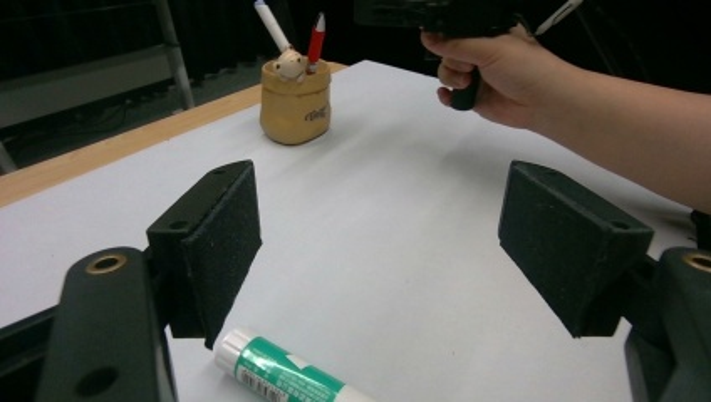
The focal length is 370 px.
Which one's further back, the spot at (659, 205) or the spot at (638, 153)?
The spot at (659, 205).
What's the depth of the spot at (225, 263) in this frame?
88 mm.
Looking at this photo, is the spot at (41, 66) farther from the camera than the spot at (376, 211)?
Yes.
